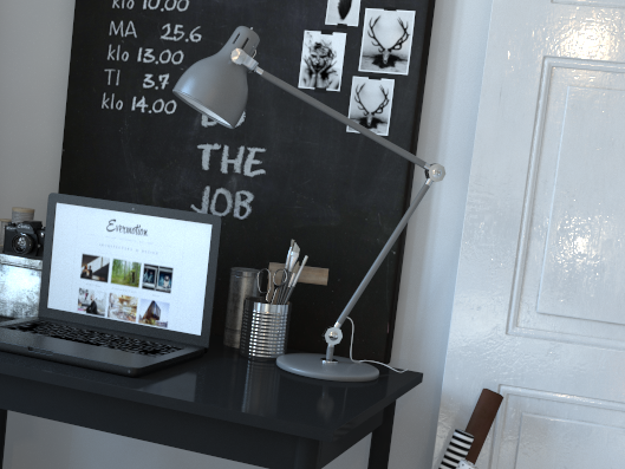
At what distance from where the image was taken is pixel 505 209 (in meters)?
2.29

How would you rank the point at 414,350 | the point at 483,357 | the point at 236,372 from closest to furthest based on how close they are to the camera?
the point at 236,372 → the point at 483,357 → the point at 414,350

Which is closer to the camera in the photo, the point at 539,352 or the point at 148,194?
the point at 539,352

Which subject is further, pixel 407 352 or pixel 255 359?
pixel 407 352

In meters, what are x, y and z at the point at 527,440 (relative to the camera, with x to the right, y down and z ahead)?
(0.47, 0.45, 2.31)

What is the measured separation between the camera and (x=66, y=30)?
284cm

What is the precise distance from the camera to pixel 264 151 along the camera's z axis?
2594 mm

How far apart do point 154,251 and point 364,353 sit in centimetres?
57

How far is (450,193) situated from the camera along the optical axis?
2500mm

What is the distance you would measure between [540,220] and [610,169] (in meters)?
0.18

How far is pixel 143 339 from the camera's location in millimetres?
2310

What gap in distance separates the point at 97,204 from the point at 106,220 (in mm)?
42

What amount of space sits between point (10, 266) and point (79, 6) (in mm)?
734

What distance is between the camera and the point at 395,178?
2.48 metres

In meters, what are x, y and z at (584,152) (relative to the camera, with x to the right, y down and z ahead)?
(0.58, -0.17, 2.26)

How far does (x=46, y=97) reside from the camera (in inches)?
113

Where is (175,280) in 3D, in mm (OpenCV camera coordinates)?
(-305, 103, 2324)

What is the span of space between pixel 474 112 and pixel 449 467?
0.83 m

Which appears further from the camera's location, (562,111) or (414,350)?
(414,350)

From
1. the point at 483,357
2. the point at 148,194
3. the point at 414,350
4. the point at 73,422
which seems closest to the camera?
the point at 73,422

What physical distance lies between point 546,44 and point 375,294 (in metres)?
0.70

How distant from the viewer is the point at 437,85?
2503 millimetres

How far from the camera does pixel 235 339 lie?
2.45m
